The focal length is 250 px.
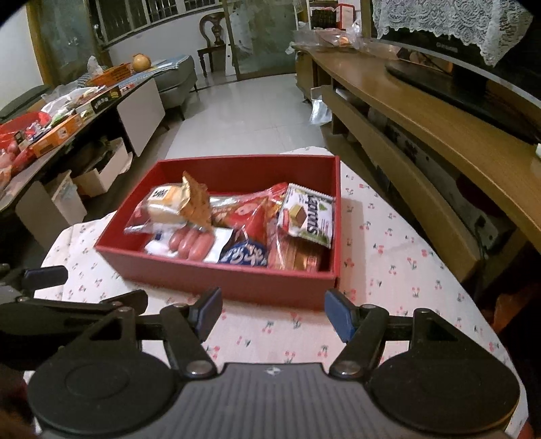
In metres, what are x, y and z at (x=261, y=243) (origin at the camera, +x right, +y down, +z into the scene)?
(-0.012, 0.009, 0.277)

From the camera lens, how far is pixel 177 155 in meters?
1.141

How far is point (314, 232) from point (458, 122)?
297 mm

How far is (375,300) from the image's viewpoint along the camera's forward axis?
0.820ft

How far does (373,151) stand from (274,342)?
0.395m

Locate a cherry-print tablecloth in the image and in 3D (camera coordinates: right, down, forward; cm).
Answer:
(389, 270), at (13.7, 4.2, 27.2)

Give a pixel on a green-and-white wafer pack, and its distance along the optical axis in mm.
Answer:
(308,218), 263 mm

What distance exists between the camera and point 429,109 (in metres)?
0.313

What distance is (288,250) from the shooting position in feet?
0.842

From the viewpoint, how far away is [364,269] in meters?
0.278

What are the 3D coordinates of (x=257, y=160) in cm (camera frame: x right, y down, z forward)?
(-2.2, -10.4, 33.9)

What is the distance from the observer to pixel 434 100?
0.350 metres

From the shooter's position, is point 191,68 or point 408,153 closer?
point 408,153

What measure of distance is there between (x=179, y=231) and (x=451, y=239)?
33.2 centimetres

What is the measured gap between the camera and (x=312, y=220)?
264 mm

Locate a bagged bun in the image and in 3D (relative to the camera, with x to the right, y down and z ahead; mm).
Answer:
(164, 203), at (-129, -38, 279)

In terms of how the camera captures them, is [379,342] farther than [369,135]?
No

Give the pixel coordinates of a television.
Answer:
(473, 68)

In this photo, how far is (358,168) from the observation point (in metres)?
0.671

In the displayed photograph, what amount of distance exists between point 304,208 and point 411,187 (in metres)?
0.188

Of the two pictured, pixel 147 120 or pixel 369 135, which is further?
pixel 147 120

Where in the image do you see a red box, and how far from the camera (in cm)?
[216, 277], 23.3 cm

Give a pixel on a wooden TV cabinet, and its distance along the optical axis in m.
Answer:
(440, 135), 0.245 m
